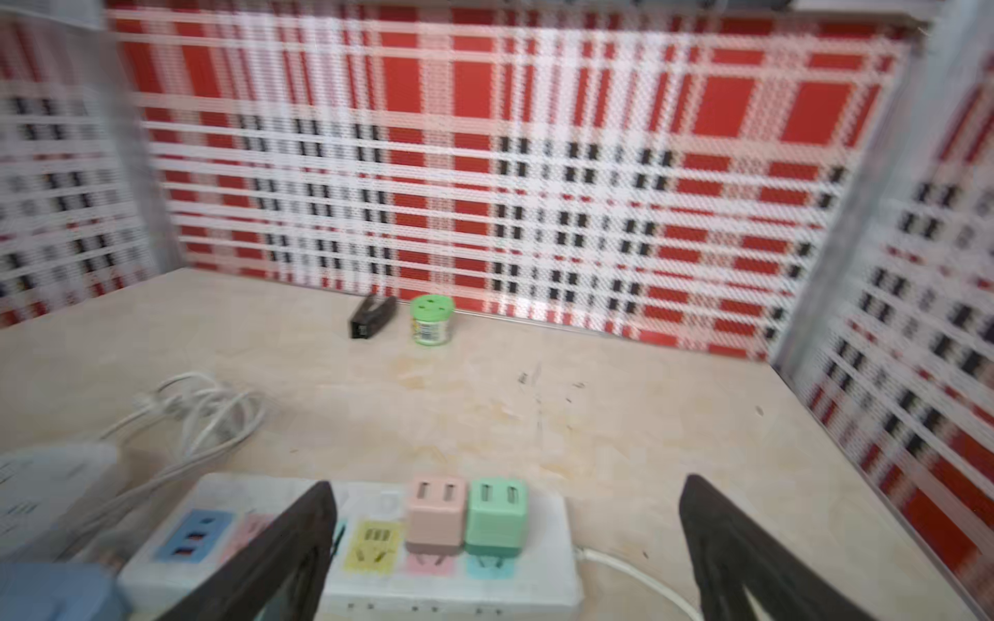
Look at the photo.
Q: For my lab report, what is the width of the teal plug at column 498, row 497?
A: 40 millimeters
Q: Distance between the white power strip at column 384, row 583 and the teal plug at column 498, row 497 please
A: 91 millimeters
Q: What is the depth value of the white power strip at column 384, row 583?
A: 229 millimeters
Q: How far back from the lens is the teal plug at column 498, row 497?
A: 236 millimeters
